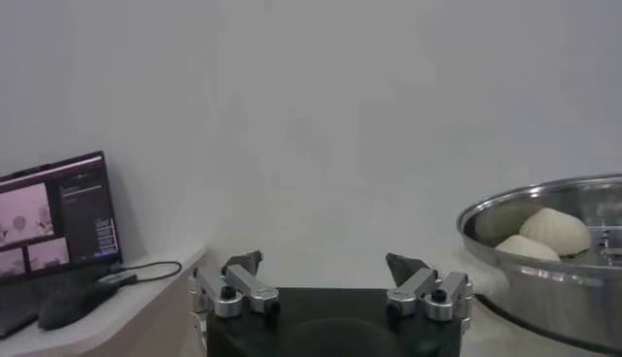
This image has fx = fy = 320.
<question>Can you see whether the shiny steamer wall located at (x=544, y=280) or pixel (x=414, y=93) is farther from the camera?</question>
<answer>pixel (x=414, y=93)</answer>
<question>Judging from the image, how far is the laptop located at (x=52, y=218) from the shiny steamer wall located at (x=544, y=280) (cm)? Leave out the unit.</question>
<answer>93.3</answer>
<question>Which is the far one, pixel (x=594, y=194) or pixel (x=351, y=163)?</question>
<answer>pixel (x=351, y=163)</answer>
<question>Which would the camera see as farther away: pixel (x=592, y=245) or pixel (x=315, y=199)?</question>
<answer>pixel (x=315, y=199)</answer>
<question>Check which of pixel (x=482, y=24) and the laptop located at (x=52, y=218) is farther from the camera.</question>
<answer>laptop located at (x=52, y=218)</answer>
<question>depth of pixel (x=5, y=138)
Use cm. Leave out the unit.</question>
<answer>77.3</answer>
